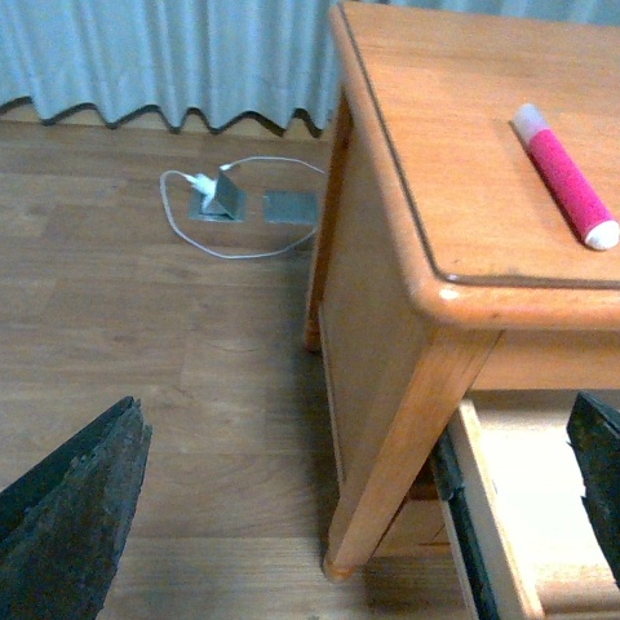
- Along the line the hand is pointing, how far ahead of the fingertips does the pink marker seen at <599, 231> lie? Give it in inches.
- 6.4in
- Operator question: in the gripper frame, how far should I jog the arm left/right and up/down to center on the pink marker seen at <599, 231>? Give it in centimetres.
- Right by 13.8cm, then down by 2.3cm
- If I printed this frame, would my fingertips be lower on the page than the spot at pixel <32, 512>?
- No
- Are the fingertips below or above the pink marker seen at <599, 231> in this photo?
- Below
